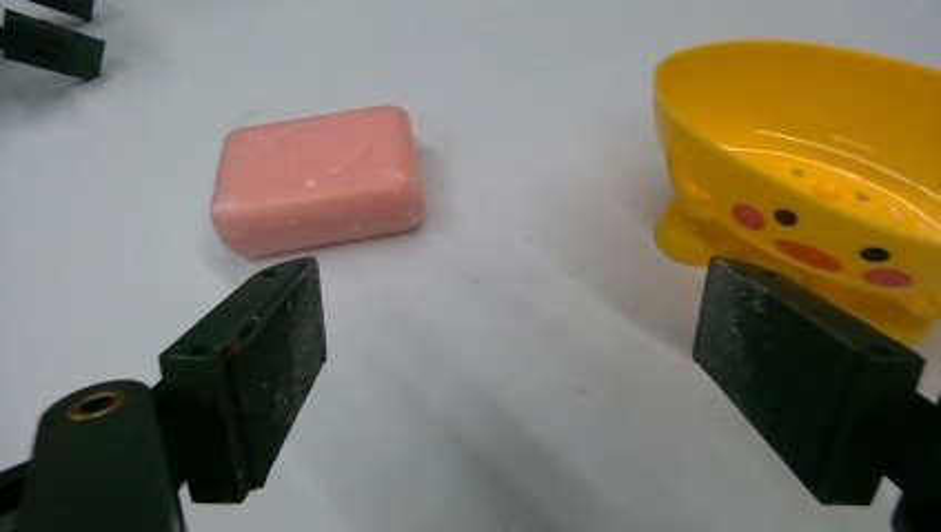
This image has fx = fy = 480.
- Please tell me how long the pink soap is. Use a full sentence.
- Judging from the image, the pink soap is about 7.4 cm long.
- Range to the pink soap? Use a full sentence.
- The depth of the pink soap is 17.5 cm.
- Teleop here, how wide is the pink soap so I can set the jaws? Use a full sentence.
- Measured across, the pink soap comes to 5.2 cm.
